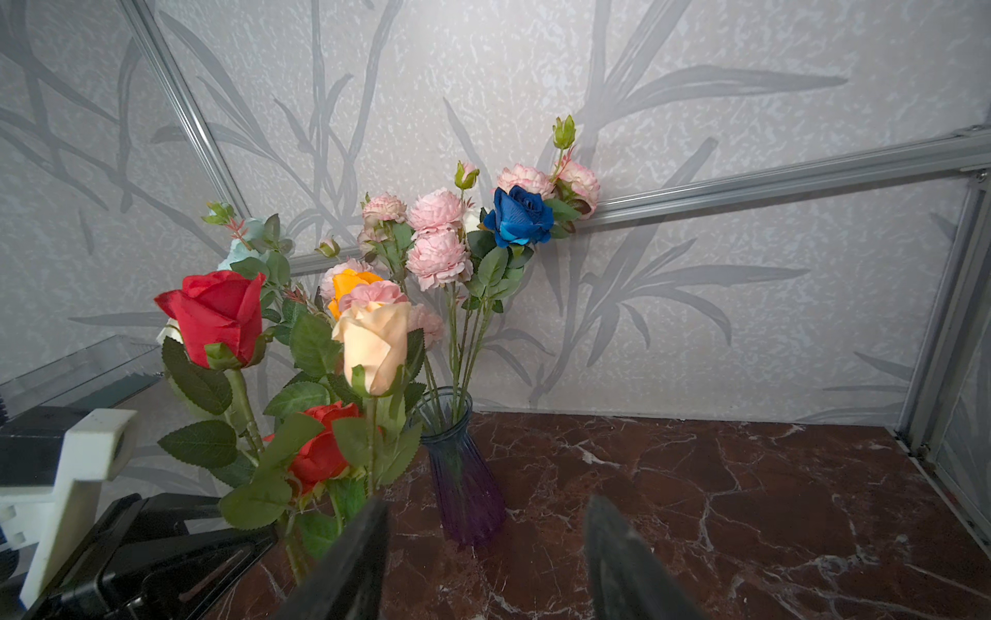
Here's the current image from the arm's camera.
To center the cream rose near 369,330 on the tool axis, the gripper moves 79mm left and 37mm down.
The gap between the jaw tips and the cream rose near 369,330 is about 183mm.
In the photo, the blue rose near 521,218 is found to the right of the gripper.
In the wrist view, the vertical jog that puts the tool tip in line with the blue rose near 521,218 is 8mm up.
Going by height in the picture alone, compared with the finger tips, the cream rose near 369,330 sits higher.
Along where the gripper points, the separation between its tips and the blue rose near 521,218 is 295mm.
